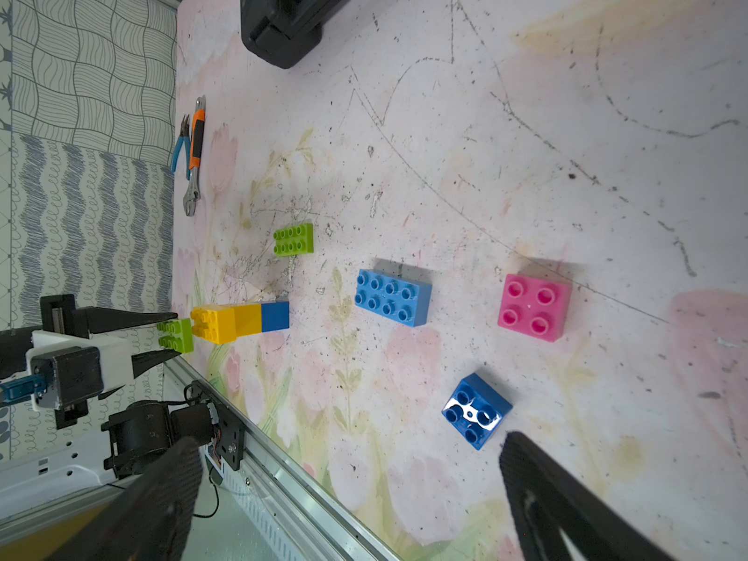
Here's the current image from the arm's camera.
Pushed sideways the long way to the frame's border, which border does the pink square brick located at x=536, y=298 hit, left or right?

left

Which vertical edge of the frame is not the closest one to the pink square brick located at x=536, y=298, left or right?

left

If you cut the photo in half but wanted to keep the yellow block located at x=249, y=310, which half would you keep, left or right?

left

